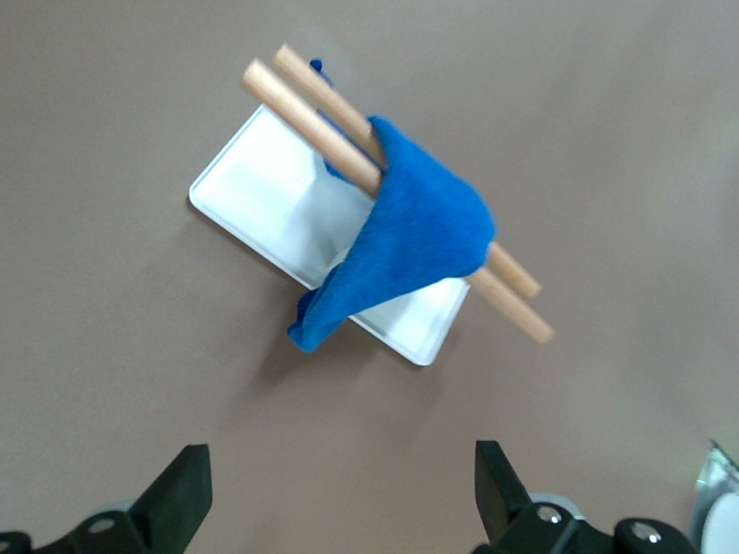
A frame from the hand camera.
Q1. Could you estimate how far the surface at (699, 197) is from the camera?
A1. 63.8 cm.

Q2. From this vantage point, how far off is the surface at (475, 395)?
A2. 41.4 cm.

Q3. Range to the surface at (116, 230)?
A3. 30.5 cm.

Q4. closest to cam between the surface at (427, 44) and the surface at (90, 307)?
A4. The surface at (90, 307).

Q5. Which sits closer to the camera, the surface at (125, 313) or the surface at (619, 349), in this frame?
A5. The surface at (125, 313).

